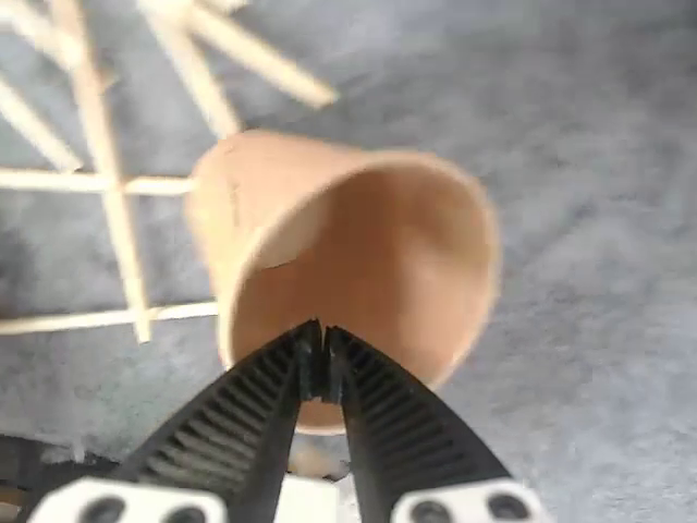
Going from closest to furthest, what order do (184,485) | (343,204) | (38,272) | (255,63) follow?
1. (184,485)
2. (255,63)
3. (343,204)
4. (38,272)

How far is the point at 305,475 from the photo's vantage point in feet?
0.89

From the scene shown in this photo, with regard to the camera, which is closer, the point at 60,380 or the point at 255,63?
the point at 255,63

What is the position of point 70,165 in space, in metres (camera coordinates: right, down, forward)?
(-0.114, -0.038, 0.194)

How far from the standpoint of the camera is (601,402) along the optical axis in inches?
9.48

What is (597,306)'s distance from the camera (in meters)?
0.22

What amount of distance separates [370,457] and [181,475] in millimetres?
32

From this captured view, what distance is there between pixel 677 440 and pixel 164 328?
0.857 ft

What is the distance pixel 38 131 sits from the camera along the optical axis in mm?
189

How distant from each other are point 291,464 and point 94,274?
0.462 ft

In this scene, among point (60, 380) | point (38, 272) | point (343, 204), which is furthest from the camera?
point (60, 380)

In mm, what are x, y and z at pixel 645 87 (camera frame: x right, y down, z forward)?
(101, -62, 174)

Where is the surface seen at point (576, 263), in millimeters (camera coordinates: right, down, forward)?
(91, 0, 206)

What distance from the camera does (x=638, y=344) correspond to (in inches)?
8.83

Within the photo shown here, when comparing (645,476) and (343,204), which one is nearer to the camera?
(343,204)

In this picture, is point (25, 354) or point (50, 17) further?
point (25, 354)

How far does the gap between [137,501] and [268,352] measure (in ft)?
0.16

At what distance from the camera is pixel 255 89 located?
0.18 metres

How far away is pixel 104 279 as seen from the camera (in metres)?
0.22

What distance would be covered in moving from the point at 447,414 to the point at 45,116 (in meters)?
0.18

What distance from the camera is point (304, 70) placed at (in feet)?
0.57

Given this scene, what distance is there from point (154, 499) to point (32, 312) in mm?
197

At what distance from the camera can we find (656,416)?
24.4 centimetres
